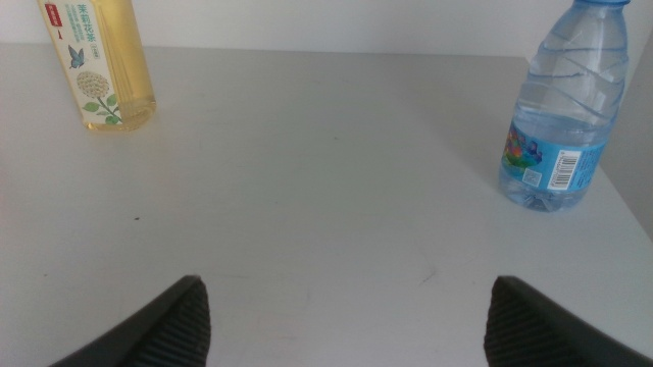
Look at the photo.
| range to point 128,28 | 0.408 metres |
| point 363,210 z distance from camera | 0.349 metres |
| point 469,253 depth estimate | 0.311 metres |
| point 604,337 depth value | 0.085 metres |
